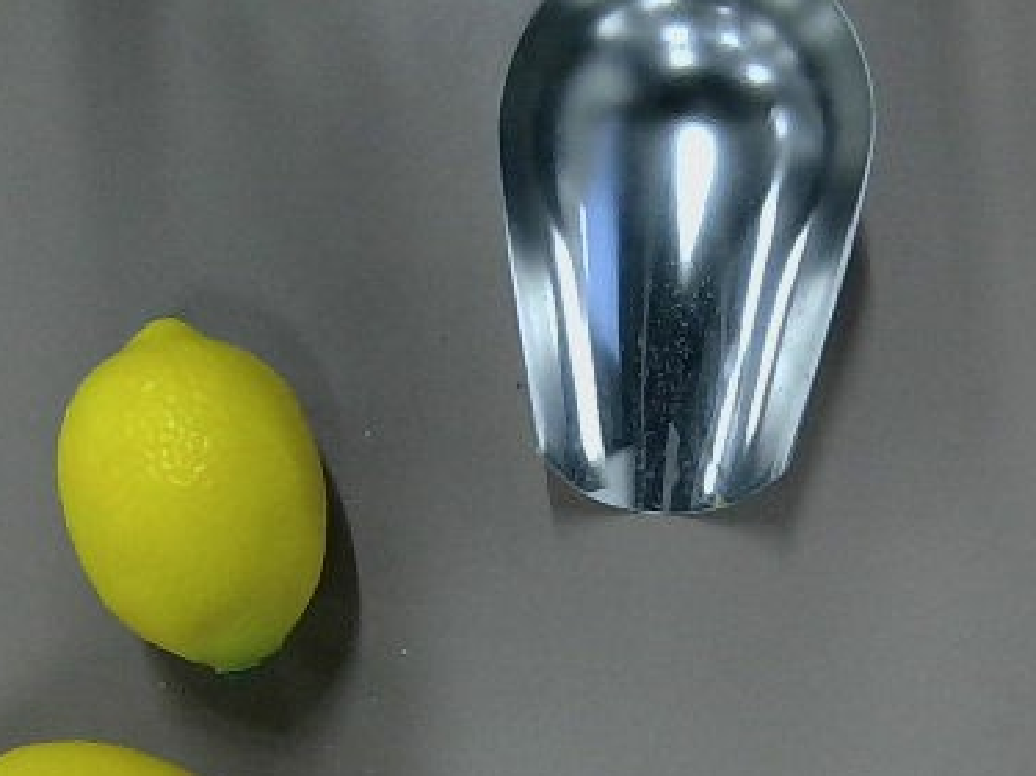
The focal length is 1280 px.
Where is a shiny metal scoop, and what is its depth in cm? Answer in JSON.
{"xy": [689, 103], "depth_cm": 33.3}
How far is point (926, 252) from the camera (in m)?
0.371
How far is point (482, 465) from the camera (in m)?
0.374
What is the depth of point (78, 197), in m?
0.377
